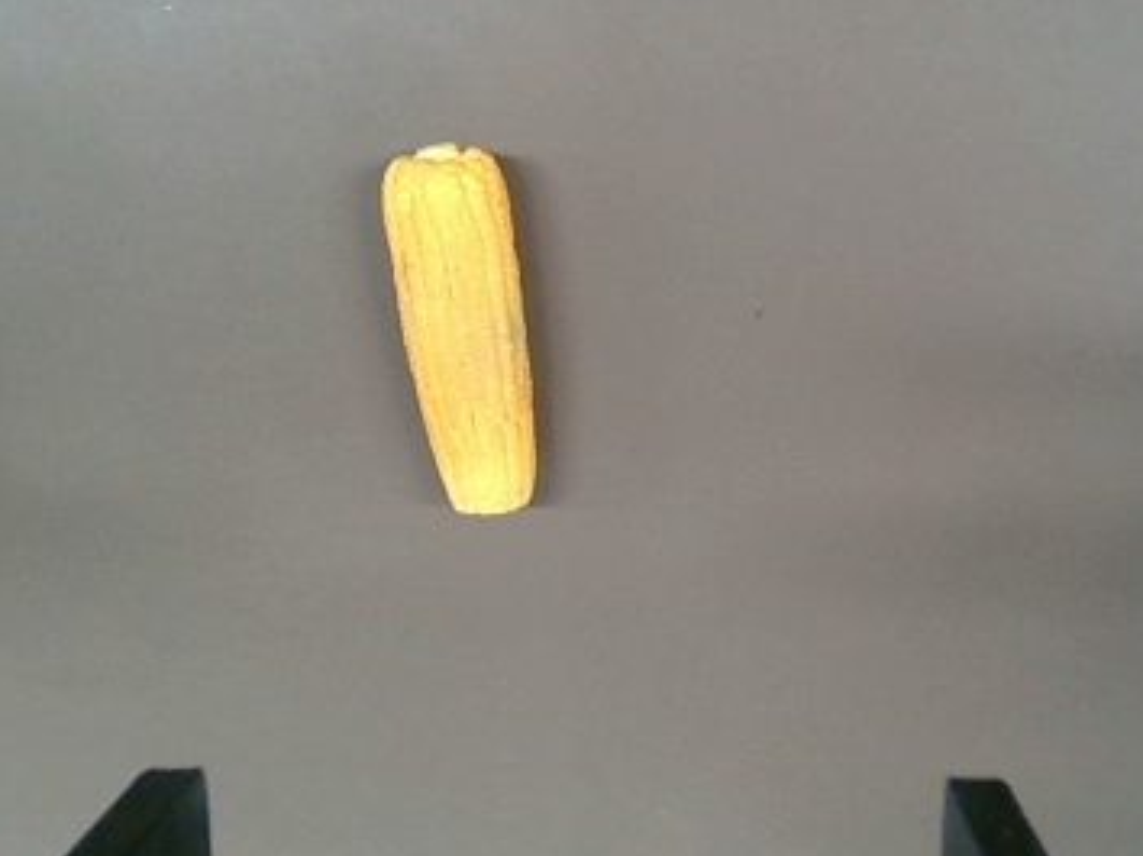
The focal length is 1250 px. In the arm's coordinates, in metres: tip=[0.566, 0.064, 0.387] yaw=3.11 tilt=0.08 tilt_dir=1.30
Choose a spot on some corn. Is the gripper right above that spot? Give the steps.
Corn: at (463, 327)
Going straight down, the gripper lands at: (651, 322)
Error right in the image ≈ -0.074 m
Error up in the image ≈ 0.007 m
Image right, in the arm's axes = (cos(yaw), sin(yaw)) = (cos(3.11), sin(3.11)) = (-1.000, 0.032)
Image up, in the arm's axes = (-sin(yaw), cos(yaw)) = (-0.032, -1.000)
Move = error right · image right + error up · image up = -0.074 · (-1.000, 0.032) + 0.007 · (-0.032, -1.000) = (0.074, -0.009) m
Target = tip + move = (0.566, 0.064) + (0.074, -0.009) = (0.640, 0.055) m
Length of the move = √(0.074² + (-0.009)²) = 0.075 m
Lined up (within 0.02 m)? 0.075 ≥ 0.02, so no
